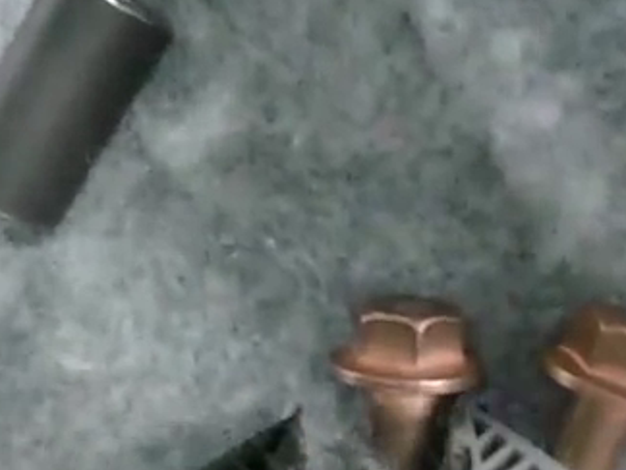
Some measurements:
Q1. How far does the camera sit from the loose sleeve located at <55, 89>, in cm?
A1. 12.1

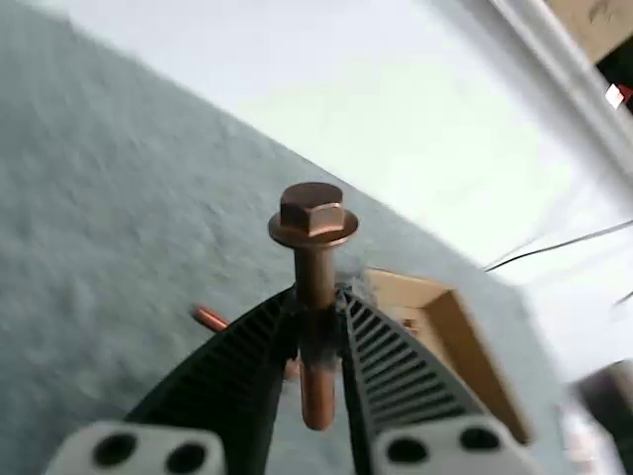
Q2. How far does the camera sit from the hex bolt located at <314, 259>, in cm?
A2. 10.9

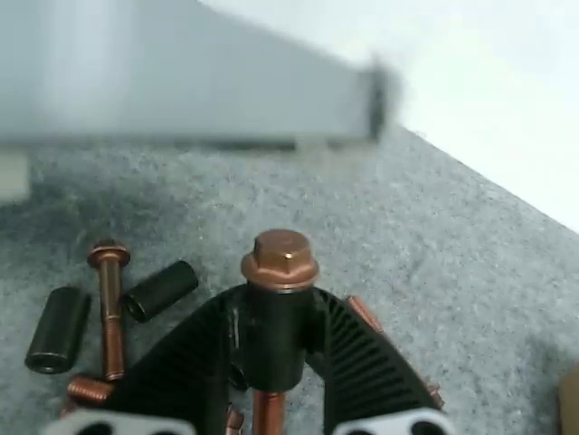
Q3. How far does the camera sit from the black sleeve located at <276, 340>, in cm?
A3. 10.6

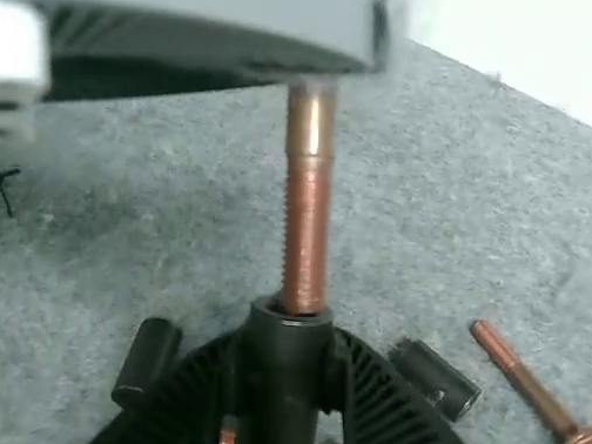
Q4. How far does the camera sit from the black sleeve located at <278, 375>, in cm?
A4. 11.1

